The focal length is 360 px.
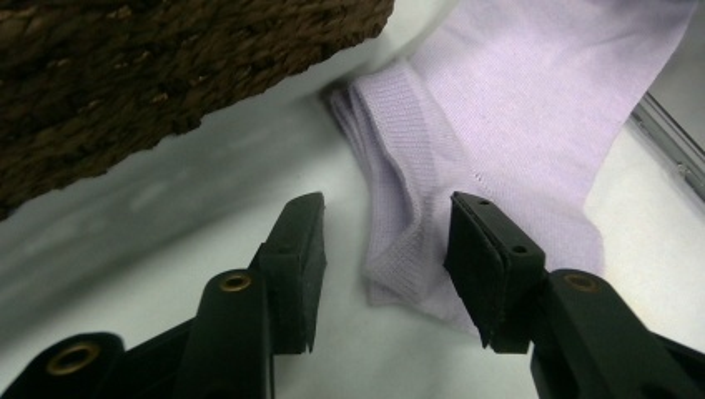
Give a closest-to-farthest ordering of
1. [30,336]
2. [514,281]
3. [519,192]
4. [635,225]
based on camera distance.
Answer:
[514,281], [30,336], [519,192], [635,225]

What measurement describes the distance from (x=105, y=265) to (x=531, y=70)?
5.96 inches

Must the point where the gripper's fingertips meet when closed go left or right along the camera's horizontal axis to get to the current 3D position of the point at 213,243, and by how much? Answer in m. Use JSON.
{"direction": "left", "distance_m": 0.050}

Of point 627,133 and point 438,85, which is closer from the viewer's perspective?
point 438,85

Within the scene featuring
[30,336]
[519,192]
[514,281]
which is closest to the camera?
[514,281]

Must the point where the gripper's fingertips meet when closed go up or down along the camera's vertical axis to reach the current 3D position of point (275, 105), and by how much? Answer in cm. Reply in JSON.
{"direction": "up", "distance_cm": 3.9}

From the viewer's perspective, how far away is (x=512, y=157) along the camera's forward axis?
11.7cm

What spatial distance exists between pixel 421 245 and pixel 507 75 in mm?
76

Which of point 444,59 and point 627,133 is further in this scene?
point 627,133

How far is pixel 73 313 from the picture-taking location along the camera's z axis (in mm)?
90

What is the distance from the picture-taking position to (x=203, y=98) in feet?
0.321

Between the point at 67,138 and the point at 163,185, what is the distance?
27 mm

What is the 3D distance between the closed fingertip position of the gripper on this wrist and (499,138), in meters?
0.047

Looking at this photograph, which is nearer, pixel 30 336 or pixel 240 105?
pixel 30 336

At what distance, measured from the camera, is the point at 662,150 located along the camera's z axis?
15.3 centimetres

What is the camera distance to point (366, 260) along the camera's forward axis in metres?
0.107

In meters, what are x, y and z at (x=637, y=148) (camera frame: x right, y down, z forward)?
(0.121, -0.022, 0.152)

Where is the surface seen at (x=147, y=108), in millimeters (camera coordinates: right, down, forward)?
(-52, -23, 91)

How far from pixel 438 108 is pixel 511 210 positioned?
37mm

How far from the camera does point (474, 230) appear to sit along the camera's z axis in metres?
0.079

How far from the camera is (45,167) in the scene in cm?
8.5

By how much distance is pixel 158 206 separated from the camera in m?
0.103

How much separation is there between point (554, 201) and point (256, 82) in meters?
0.100

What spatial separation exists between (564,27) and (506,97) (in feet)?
0.147

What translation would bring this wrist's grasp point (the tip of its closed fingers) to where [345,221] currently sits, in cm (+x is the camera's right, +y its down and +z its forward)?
(-1.2, 0.0, 0.0)

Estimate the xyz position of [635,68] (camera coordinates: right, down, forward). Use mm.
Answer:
(110, -51, 139)

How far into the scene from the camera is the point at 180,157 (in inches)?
4.26
